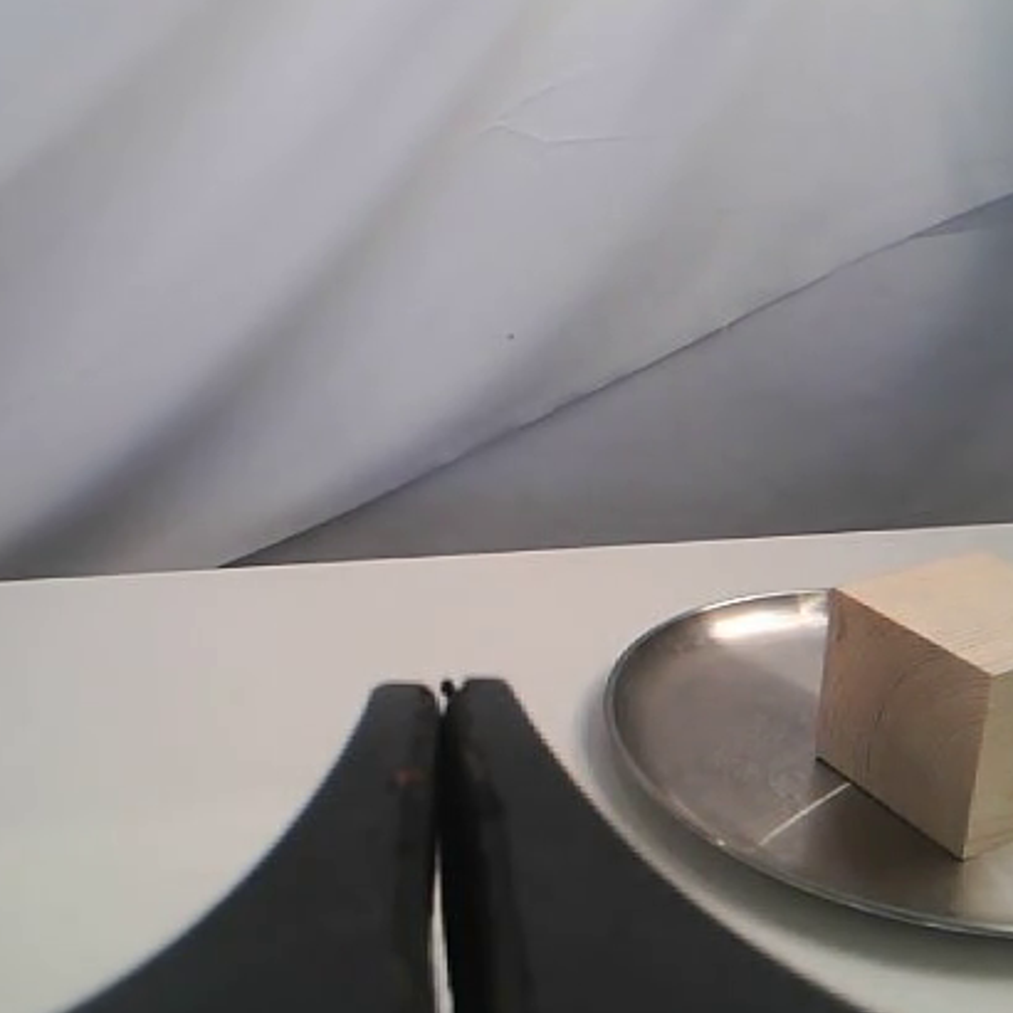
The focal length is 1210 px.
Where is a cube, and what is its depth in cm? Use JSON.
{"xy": [977, 693], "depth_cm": 33.6}
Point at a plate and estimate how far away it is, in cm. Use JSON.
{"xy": [707, 725], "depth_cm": 42.3}
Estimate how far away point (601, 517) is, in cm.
77.4
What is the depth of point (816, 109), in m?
0.679
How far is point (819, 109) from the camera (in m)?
0.680
